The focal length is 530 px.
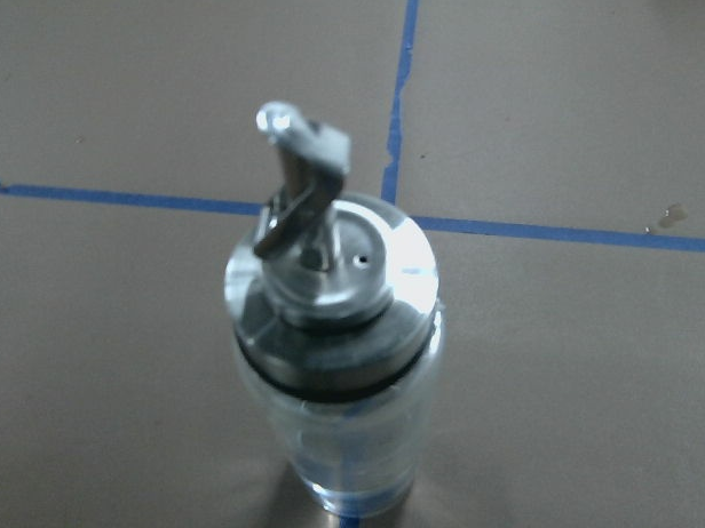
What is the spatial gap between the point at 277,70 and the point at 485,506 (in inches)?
13.55

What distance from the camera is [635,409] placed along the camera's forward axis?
0.893 ft

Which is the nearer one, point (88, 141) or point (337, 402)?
point (337, 402)

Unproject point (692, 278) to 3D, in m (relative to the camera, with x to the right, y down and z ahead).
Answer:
(0.203, 0.009, 0.313)

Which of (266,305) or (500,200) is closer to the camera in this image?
(266,305)

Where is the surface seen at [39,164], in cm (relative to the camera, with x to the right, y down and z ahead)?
(-22.1, -7.1, 37.5)

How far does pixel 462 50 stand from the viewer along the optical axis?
43.2 cm

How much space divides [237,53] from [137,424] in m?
0.304

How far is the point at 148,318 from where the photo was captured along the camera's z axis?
308 millimetres

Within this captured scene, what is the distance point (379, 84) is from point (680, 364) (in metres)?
0.281

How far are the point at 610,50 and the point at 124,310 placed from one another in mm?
416

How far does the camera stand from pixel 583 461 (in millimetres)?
259

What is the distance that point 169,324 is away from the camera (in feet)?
1.003

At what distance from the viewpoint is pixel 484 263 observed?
1.057 ft

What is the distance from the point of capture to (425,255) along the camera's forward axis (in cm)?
12.8

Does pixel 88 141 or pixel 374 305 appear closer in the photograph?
pixel 374 305

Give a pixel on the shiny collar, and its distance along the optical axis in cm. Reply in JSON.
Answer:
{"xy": [330, 320], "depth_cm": 11.5}

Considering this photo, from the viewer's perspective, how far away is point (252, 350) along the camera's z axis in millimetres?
119
